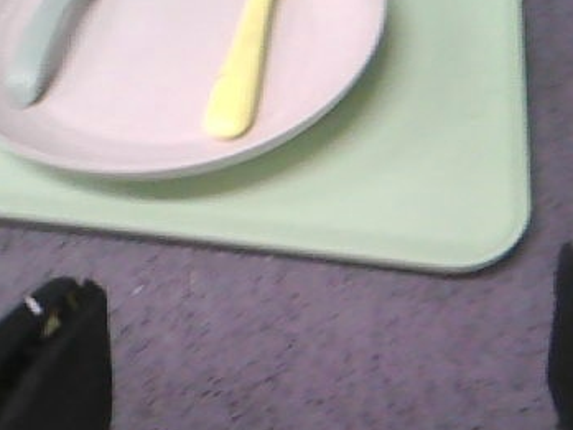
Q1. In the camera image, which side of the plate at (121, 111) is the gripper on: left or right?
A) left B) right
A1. B

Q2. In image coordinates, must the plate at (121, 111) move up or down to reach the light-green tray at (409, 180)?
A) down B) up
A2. A

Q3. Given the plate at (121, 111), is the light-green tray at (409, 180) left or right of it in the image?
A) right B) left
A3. A

